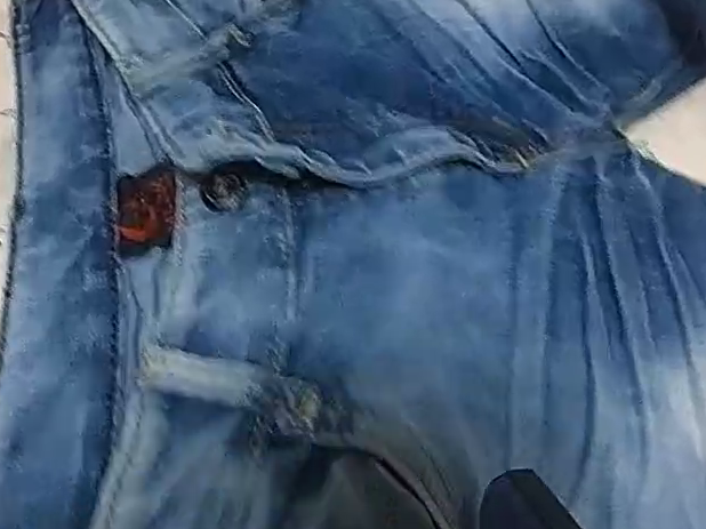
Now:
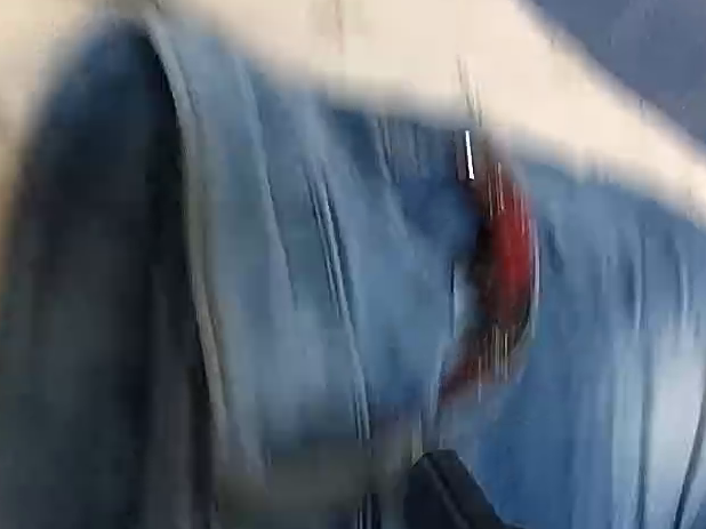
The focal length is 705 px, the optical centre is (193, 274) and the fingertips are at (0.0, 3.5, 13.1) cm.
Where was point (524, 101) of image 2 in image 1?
out of view
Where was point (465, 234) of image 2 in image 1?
out of view
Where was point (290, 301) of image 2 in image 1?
[134, 7]
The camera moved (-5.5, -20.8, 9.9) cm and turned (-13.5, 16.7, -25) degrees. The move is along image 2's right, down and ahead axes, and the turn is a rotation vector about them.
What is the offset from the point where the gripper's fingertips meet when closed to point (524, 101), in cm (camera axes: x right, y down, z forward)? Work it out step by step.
Match in image 1: out of view, so can't triangulate
Estimated depth ~ 21.8 cm
Right of the camera ~ 11.4 cm
Down from the camera ~ -6.0 cm
Offset = (right, down, depth) - fingertips = (11.4, -6.0, 21.8) - (0.0, 3.5, 13.1) = (11.4, -9.5, 8.7) cm
Between the fingers? no
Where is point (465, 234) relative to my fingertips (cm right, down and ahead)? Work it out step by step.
Match in image 1: out of view, so can't triangulate
Estimated depth ~ 18.0 cm
Right of the camera ~ 7.3 cm
Down from the camera ~ -1.1 cm
Offset = (right, down, depth) - fingertips = (7.3, -1.1, 18.0) - (0.0, 3.5, 13.1) = (7.3, -4.6, 4.9) cm
Between the fingers? no
